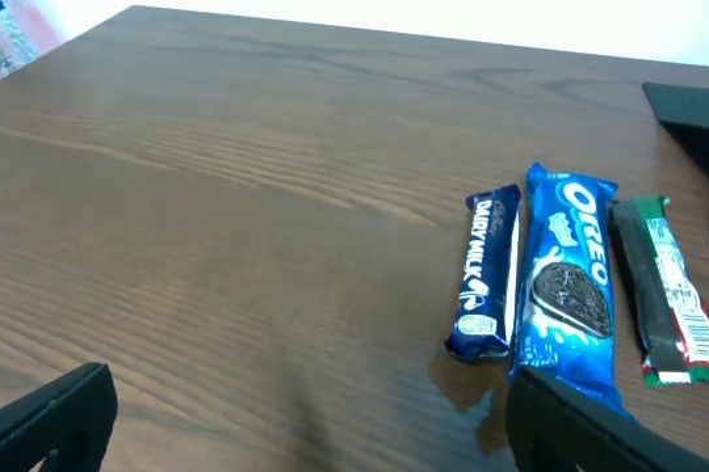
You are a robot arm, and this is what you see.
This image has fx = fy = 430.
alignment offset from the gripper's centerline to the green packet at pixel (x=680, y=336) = 195 mm right and 71 mm down
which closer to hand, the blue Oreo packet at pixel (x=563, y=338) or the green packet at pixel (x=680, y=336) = the blue Oreo packet
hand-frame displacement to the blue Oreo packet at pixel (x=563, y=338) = 123 mm right, 60 mm down and 89 mm forward
